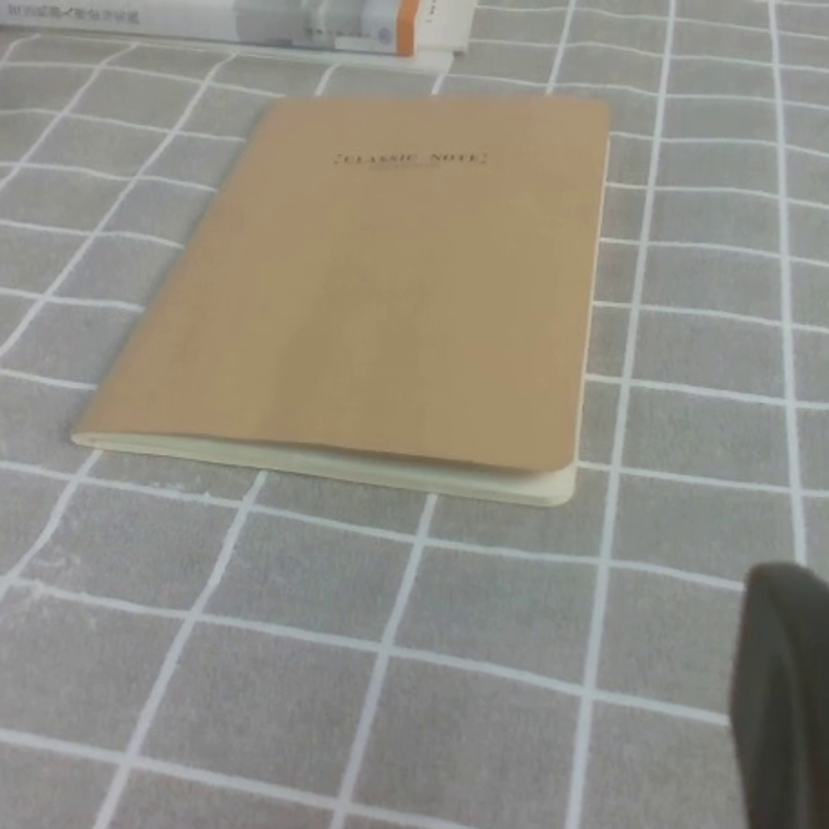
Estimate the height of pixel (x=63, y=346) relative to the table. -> Its height is 0.0 cm.
